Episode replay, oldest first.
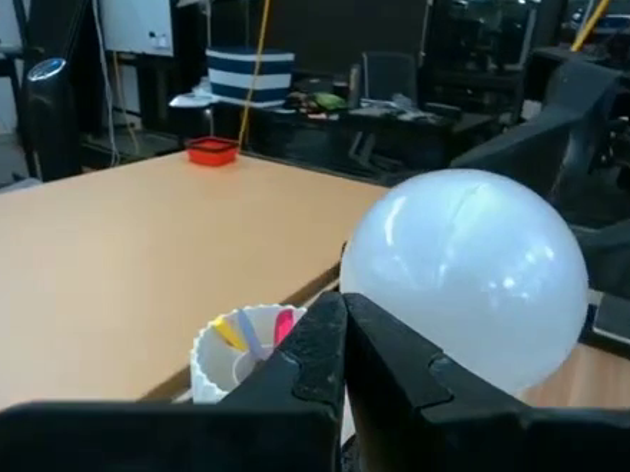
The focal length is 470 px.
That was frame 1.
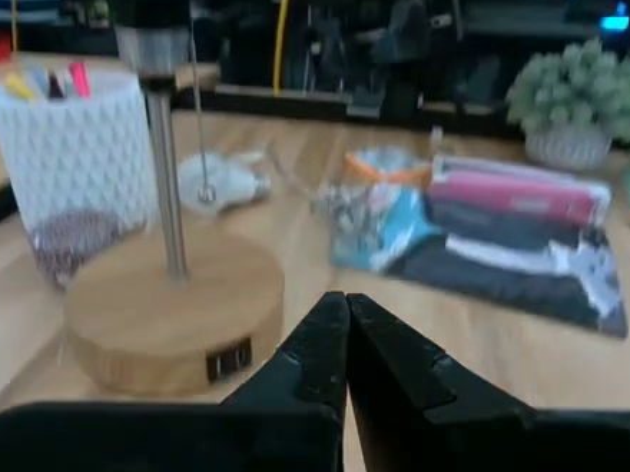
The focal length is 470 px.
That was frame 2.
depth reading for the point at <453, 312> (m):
0.32
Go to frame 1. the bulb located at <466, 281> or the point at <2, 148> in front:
bulb located at <466, 281>
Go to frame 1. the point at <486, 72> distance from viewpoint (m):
3.03
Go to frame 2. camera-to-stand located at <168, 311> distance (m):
0.26
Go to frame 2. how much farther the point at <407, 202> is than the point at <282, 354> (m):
0.38
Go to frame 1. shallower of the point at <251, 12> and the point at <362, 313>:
point at <362, 313>
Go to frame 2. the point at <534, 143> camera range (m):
0.59
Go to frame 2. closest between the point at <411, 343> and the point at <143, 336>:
point at <411, 343>
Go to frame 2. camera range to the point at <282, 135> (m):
0.66
